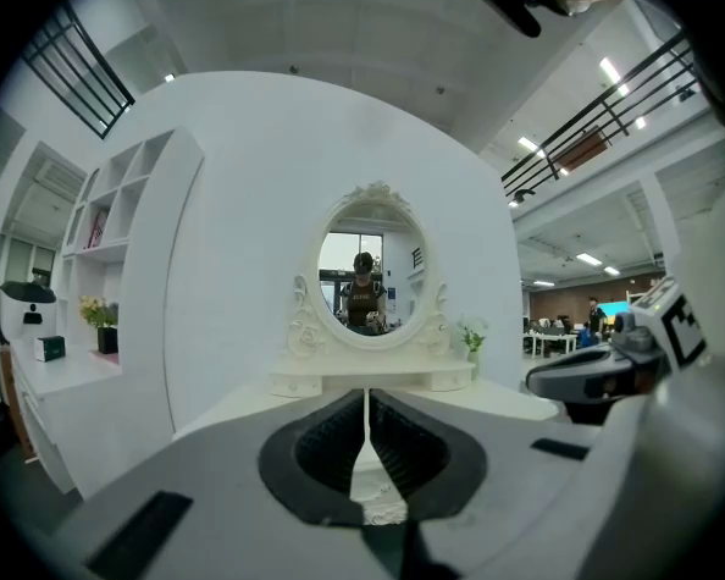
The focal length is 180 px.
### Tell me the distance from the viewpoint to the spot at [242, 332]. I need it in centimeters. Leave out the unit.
65

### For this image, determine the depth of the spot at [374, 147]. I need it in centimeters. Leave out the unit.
85

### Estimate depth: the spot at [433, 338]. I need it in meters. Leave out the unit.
0.71

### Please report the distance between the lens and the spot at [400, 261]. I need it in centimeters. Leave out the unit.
81

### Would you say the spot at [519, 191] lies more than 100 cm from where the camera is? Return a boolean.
true

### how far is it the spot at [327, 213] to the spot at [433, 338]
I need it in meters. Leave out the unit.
0.68

